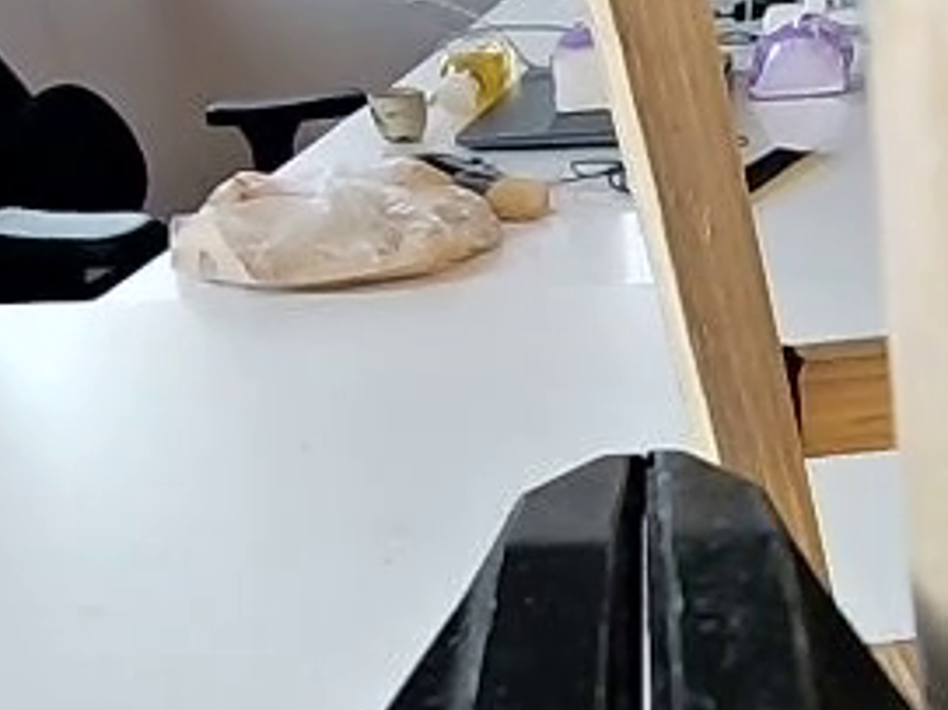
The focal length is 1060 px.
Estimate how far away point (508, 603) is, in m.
0.073
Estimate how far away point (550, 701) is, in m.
0.065
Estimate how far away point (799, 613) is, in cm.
7.0
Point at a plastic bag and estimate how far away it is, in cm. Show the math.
Pixel: (390, 222)
Edges: (175, 238), (496, 215)
Size in pixels = √((496 - 175)² + (238 - 215)²) = 322 px
Physical size ≈ 20.5 cm
Distance from the camera = focal length × physical size / size in pixels = 1060 × 20.5 / 322 = 67.5 cm
